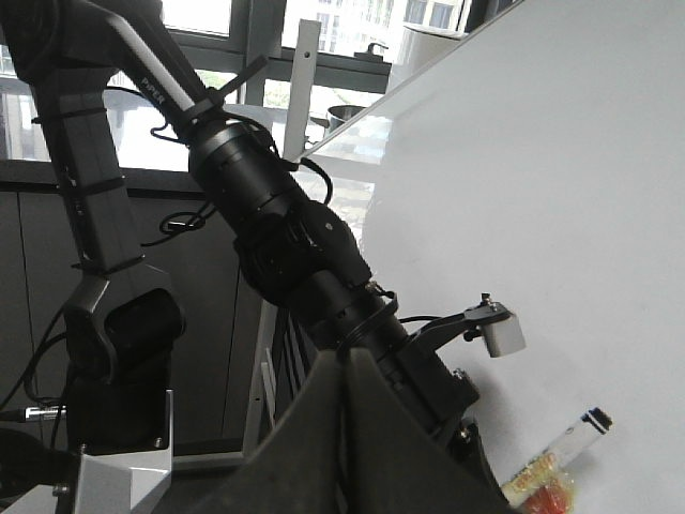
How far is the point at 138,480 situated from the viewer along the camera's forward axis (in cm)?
50.0

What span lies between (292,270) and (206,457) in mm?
1158

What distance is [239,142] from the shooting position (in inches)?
13.28

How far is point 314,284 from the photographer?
0.335 meters

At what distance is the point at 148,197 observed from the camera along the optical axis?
94.8cm

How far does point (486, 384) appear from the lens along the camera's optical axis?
42.4 centimetres

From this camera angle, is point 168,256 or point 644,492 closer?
point 644,492

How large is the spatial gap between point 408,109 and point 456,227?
0.315 metres

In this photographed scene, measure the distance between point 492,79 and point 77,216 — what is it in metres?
0.555

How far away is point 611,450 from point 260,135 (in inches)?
12.17

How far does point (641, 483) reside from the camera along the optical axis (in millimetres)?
319

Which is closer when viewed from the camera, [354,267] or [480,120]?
[354,267]

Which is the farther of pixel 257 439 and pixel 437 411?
pixel 257 439

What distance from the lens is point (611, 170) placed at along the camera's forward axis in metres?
0.497

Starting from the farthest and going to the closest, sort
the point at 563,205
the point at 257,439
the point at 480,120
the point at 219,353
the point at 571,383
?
the point at 257,439 → the point at 219,353 → the point at 480,120 → the point at 563,205 → the point at 571,383

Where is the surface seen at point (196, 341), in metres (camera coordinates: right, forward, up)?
(-0.337, 1.179, -0.213)

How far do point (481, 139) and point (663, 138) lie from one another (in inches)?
8.32

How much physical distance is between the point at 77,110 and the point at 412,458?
17.96 inches

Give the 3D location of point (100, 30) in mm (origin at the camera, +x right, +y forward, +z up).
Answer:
(-160, 343, 140)

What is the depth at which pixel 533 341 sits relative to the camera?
0.426 metres

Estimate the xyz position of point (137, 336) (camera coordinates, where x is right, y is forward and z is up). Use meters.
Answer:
(-0.189, 0.476, -0.082)

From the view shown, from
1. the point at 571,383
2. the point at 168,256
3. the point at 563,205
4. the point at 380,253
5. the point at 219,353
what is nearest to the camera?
the point at 571,383

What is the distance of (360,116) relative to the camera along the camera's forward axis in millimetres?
907
